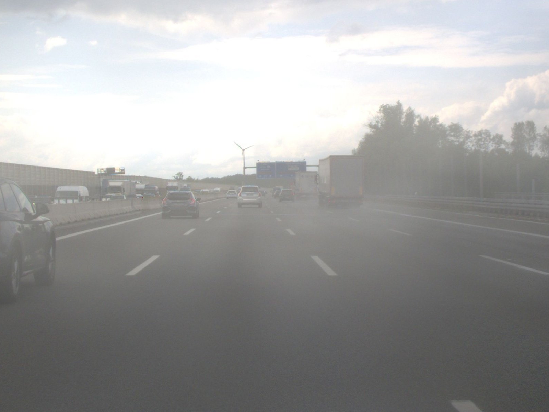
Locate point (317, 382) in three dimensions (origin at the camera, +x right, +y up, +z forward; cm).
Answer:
(33, -137, 915)

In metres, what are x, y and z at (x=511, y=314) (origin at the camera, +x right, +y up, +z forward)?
(2.81, -1.28, 14.02)

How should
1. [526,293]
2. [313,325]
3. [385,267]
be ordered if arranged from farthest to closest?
[385,267], [526,293], [313,325]

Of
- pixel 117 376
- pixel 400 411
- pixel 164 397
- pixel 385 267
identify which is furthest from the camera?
pixel 385 267

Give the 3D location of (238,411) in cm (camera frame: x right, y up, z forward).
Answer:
(-24, -140, 810)

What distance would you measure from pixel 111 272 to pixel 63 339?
361 inches

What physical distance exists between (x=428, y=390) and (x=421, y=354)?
198 cm

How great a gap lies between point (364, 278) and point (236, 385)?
10489 millimetres

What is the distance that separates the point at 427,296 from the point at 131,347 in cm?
629

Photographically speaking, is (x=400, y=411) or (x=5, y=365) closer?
(x=400, y=411)

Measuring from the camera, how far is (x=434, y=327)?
12.9 metres

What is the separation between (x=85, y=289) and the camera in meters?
17.3

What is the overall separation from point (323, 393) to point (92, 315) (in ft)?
18.5

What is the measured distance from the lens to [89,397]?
8525 millimetres

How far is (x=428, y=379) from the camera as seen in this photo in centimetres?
934

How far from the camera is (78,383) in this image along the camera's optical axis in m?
9.09

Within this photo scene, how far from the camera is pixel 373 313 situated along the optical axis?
14205 millimetres

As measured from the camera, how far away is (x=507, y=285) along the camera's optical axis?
60.5 ft

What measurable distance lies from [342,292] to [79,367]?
25.0 feet

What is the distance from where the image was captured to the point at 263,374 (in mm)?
9578

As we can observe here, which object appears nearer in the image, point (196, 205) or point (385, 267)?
point (385, 267)

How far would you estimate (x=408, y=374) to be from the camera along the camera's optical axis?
960 centimetres
